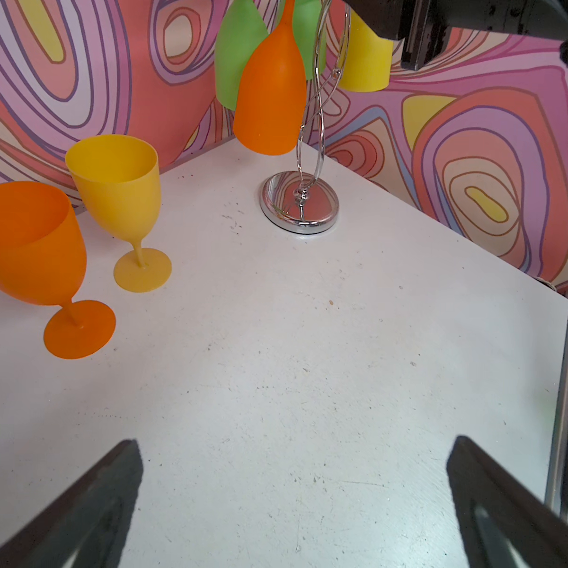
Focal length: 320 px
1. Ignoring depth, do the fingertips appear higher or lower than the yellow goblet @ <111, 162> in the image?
The fingertips are lower in the image.
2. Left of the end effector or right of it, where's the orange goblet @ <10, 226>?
Left!
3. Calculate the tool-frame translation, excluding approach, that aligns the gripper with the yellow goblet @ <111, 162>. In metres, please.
Shift 0.194 metres to the left and 0.037 metres up.
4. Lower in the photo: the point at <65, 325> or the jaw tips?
The jaw tips are lower in the photo.
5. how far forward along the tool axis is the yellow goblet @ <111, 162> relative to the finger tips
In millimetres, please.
312 millimetres in the pointing direction.
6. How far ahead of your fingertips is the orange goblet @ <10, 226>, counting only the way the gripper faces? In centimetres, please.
Approx. 21.8 centimetres.
